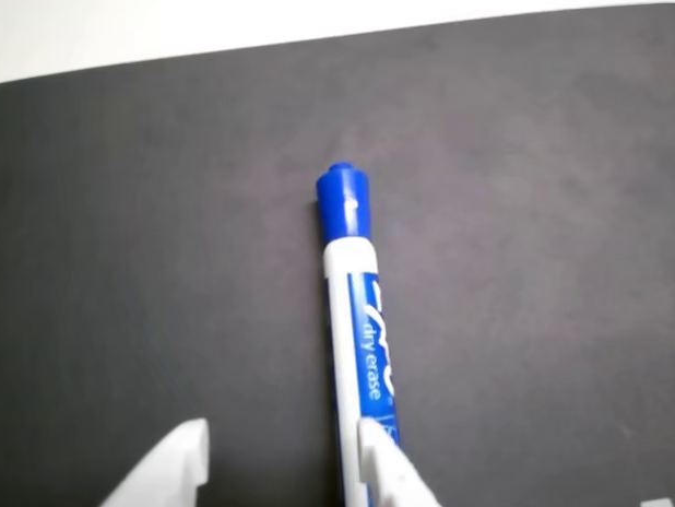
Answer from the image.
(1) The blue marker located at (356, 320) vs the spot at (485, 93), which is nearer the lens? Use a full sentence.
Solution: Comparing the blue marker located at (356, 320) with the spot at (485, 93), the nearer to the camera is the blue marker located at (356, 320).
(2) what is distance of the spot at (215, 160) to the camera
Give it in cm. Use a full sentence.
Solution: The estimated depth of the spot at (215, 160) from the camera is 14.4 cm.
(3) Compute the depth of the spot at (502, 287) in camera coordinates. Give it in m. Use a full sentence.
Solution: From the viewpoint of this photo, the spot at (502, 287) is 0.126 m away.
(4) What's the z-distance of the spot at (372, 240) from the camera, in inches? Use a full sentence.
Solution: From the lens, the spot at (372, 240) is about 5.2 in away.
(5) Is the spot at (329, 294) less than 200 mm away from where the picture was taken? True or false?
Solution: True.
